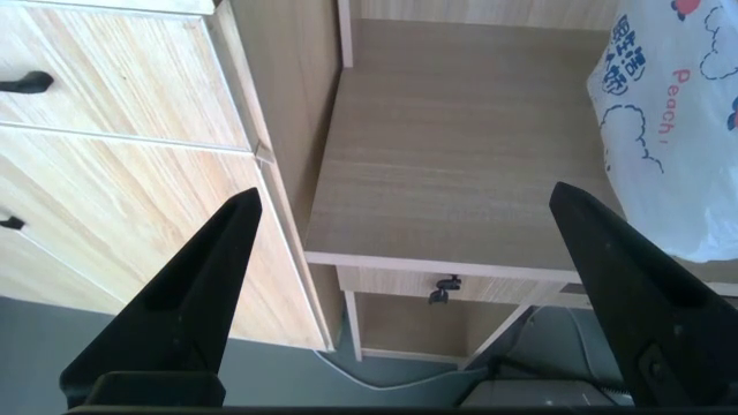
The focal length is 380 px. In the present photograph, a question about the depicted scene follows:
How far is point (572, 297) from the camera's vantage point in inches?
19.65

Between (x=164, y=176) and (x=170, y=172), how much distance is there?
0.043 ft

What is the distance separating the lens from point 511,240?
42.2 centimetres

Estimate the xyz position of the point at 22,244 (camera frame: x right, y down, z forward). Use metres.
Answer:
(-0.613, 0.056, 0.672)

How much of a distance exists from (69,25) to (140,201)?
0.752 feet

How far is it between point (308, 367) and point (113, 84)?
0.878m

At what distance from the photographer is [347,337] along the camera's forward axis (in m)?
1.053

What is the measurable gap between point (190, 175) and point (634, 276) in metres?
0.390

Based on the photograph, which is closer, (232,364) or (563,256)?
(563,256)

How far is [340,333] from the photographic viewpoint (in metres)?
1.055

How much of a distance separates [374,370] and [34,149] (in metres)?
0.860

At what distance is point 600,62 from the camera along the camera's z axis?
50.2 cm

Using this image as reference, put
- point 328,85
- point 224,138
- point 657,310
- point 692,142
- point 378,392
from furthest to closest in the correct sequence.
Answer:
point 378,392 → point 328,85 → point 692,142 → point 224,138 → point 657,310

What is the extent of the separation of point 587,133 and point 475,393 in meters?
0.724

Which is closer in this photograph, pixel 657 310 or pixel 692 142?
pixel 657 310

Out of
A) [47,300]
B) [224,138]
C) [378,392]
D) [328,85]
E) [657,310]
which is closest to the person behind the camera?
[657,310]

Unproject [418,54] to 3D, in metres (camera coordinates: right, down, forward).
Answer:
(0.081, -0.255, 0.608)

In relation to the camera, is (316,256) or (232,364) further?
(232,364)

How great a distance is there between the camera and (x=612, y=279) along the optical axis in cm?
9.8

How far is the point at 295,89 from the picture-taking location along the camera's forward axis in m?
0.410

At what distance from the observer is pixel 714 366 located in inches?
2.77

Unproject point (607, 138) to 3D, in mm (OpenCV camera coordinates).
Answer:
(287, -89, 451)

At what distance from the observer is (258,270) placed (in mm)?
577
